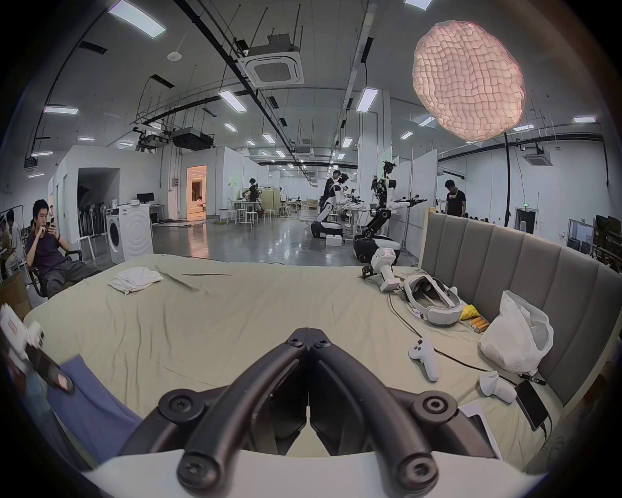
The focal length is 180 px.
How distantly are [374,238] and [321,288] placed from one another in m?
2.16

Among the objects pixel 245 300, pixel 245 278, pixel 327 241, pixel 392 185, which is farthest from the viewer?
pixel 327 241

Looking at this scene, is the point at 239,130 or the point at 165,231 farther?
the point at 239,130

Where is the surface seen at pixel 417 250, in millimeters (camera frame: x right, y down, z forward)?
(1795, 25, 2776)

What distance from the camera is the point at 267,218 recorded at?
6.66 m

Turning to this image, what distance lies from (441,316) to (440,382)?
0.25m

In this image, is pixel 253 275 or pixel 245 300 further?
pixel 253 275

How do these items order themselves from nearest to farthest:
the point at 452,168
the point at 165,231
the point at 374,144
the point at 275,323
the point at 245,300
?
the point at 275,323 < the point at 245,300 < the point at 165,231 < the point at 374,144 < the point at 452,168

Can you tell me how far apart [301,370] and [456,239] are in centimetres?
92.9

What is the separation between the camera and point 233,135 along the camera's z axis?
625.8cm

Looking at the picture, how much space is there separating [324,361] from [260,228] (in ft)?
16.83

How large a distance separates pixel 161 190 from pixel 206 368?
7915 mm

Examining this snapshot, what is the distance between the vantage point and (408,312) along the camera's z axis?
583 mm

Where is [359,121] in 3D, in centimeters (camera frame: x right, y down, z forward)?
(163.7, -436.2, 519.4)

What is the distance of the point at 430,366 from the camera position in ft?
1.04

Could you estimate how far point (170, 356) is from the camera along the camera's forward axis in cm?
31.4

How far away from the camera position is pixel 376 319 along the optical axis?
55.1 centimetres

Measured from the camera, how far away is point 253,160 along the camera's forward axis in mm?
6847

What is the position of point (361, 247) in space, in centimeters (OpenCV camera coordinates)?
(72.5, -2.6, 259.9)

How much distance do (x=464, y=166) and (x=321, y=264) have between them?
303.73 inches

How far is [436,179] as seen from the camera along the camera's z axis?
2.09 metres

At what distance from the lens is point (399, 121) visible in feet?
17.11

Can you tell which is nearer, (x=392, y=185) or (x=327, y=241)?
(x=392, y=185)
